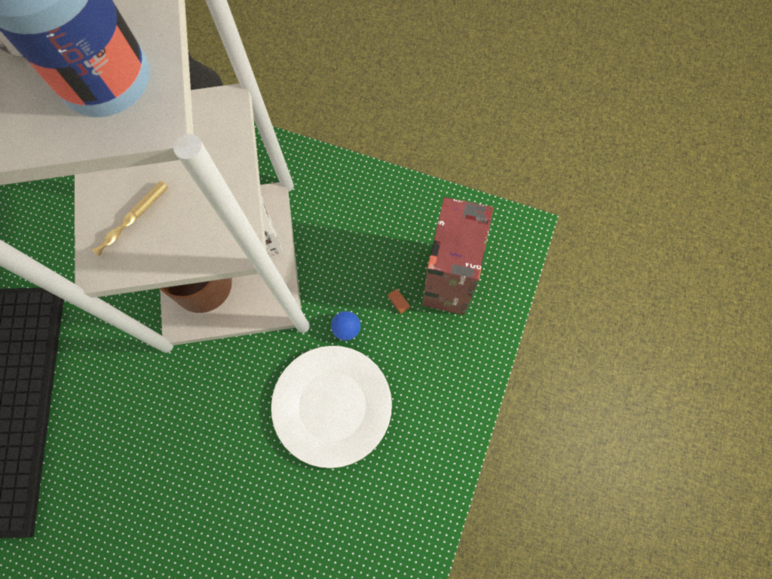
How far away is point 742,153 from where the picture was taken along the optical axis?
1.923 metres

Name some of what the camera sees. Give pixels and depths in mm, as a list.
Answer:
- box [457, 255]: 798 mm

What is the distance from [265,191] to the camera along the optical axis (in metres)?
1.007

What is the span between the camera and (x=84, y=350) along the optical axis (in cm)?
95.7

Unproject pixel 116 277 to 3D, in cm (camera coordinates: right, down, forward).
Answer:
(-29.2, -1.4, 69.1)

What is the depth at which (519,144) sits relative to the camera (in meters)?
1.947

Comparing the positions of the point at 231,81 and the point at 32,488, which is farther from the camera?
the point at 231,81

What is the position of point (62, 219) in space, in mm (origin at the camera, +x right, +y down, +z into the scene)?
(-518, -113, 1019)

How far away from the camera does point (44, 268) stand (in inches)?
24.05

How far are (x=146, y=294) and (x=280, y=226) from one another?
22.9 centimetres

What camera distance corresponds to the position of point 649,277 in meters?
1.819

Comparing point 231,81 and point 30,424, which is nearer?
point 30,424

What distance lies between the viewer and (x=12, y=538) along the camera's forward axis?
0.884m

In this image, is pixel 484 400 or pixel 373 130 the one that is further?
pixel 373 130

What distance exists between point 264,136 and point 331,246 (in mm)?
211

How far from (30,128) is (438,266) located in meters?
0.478

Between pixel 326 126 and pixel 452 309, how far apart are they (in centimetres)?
119.8

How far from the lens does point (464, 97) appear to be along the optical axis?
1997 mm
